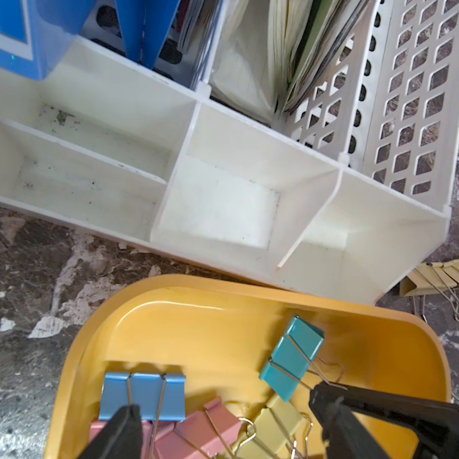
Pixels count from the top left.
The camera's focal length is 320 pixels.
Operator: From the tips of the fingers, how far is it to the box at (85, 354)?
(A) 0.048 metres
(B) 0.155 metres
(C) 0.086 metres
Robot: C
